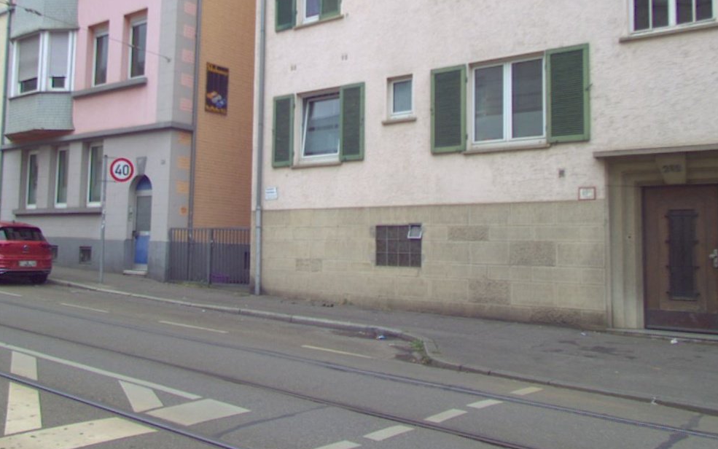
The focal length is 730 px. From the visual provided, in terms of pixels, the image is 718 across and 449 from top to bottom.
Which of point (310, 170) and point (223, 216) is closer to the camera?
point (310, 170)

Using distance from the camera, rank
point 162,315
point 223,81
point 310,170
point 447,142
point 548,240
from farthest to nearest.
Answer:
point 223,81
point 310,170
point 162,315
point 447,142
point 548,240

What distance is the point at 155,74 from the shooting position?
714 inches

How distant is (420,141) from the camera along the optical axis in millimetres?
13459

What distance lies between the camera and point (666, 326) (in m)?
11.4

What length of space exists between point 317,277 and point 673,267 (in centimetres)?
642

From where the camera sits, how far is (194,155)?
18.2m

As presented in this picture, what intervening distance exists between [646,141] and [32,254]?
1284cm

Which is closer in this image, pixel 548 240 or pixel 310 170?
pixel 548 240

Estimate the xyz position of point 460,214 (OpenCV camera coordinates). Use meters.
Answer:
(1.74, -0.17, 12.92)

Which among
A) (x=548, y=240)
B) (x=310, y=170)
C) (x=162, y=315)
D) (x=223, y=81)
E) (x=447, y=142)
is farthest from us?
(x=223, y=81)

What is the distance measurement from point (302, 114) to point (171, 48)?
478 cm

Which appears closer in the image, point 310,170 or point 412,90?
point 412,90

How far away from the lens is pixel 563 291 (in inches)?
467

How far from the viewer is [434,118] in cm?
1324

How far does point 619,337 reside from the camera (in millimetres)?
11350

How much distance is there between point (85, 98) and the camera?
2005 centimetres

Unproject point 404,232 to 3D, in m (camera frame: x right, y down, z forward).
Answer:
(0.81, 0.14, 13.57)

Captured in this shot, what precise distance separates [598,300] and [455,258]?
247cm

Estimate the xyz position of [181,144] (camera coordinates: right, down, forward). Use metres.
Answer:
(-4.49, -1.96, 17.93)

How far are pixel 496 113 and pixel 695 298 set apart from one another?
439 cm

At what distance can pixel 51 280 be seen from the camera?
16.4 m

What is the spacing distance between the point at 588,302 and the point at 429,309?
277 cm
